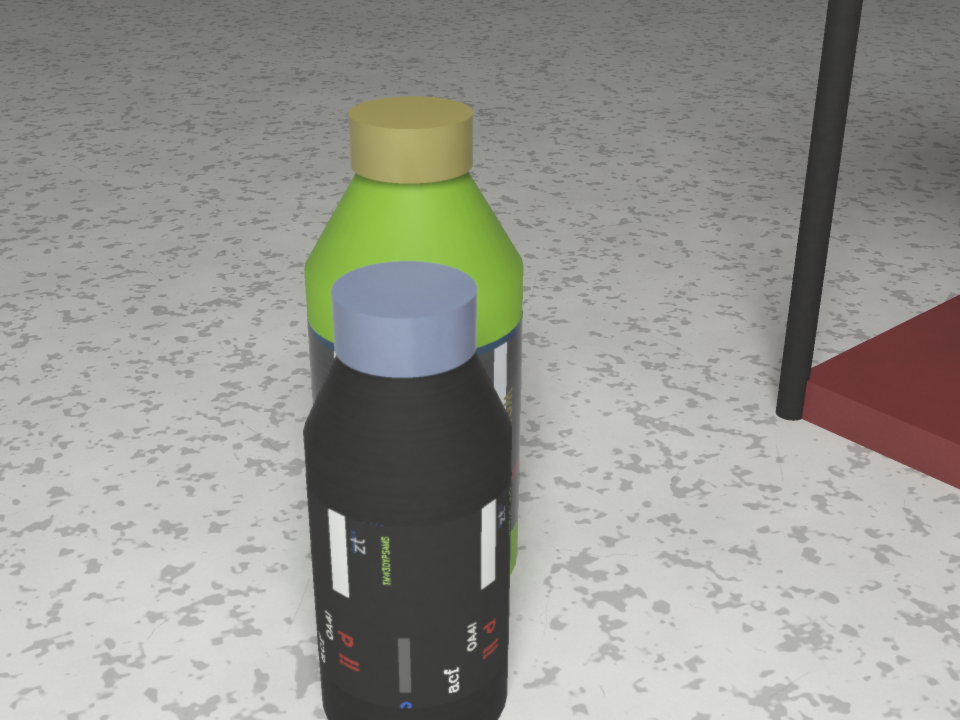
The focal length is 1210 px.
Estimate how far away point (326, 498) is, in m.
0.255
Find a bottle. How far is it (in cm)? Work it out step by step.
Pixel: (409, 503)
Edges: (307, 490), (510, 490)
Size in pixels = 510 − 307 = 203 px
True size ≈ 4.4 cm
Depth = focal length × true size ÷ size in pixels = 1210 × 4.4 ÷ 203 = 26.2 cm
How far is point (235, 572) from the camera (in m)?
0.341
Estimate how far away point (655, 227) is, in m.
0.590
